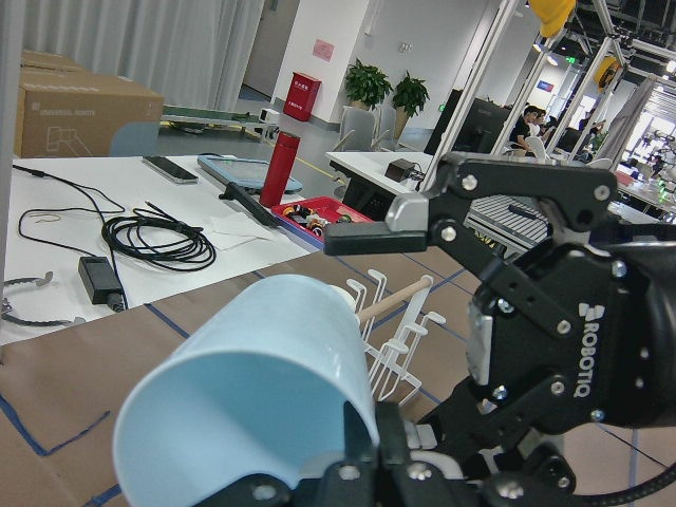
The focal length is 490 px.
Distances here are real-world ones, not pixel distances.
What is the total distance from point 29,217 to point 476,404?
1027 millimetres

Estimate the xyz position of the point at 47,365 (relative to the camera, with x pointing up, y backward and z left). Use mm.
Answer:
(-130, -573, 344)

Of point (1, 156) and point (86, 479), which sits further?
point (86, 479)

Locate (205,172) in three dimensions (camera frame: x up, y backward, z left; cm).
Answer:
(25.5, -150.4, 41.5)

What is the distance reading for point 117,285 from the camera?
833mm

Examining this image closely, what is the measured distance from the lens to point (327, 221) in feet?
4.74

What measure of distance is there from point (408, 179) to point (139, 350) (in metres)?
1.77

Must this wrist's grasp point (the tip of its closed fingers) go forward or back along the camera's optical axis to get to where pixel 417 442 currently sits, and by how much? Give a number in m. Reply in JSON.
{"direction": "forward", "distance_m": 0.056}

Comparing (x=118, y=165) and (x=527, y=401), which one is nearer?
(x=527, y=401)

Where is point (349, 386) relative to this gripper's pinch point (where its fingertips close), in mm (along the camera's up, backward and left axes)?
(23, 32, 10)

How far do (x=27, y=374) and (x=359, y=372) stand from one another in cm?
55.0

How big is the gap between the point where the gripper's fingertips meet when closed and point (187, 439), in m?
0.06

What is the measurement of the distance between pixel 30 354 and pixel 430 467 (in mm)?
609

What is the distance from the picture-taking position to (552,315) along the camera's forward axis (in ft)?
0.61

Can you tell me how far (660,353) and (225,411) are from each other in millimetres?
158

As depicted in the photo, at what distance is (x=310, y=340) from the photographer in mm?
141

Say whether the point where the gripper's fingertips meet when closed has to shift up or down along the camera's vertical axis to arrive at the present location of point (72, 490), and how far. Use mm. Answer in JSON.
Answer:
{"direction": "down", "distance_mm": 164}

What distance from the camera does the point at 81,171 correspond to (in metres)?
1.22

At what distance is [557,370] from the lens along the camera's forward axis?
0.635 ft

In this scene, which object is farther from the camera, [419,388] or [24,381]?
[419,388]

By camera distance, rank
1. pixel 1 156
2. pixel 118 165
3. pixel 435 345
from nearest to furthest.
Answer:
pixel 1 156
pixel 435 345
pixel 118 165

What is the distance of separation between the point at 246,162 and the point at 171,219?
0.56 metres

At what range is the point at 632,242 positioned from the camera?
0.661ft

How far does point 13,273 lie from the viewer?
0.81 metres

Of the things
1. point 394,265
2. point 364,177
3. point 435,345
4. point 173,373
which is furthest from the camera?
point 364,177

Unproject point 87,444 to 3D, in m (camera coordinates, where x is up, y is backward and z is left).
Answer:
(-0.195, -0.504, 0.262)

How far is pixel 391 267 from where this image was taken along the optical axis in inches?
46.86
